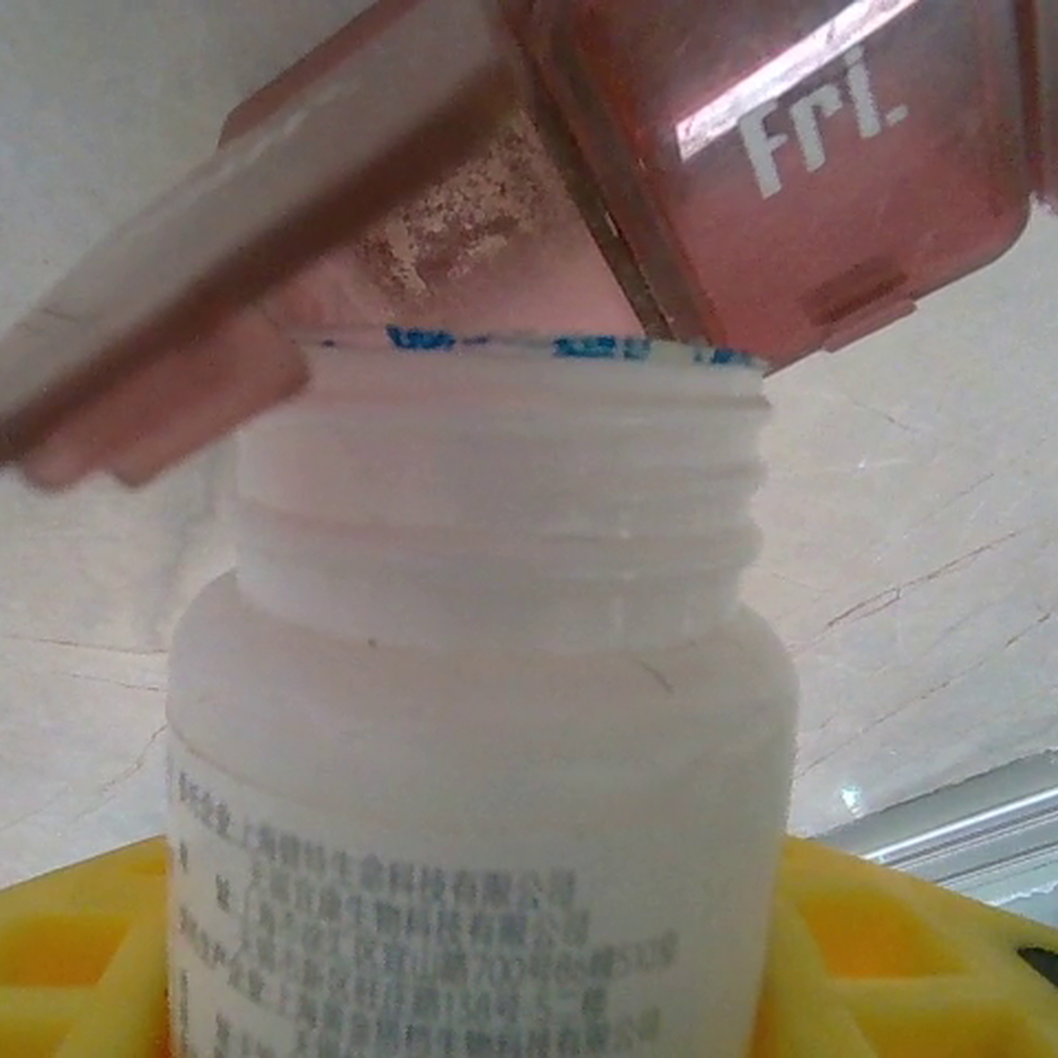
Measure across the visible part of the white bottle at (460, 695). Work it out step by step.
True size ~ 4.5 cm
Edges: (173, 695), (794, 695)
Size in the image = 794 - 173 = 621 px
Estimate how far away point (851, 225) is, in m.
0.067
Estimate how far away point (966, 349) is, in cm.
10.6
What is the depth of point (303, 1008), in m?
0.056
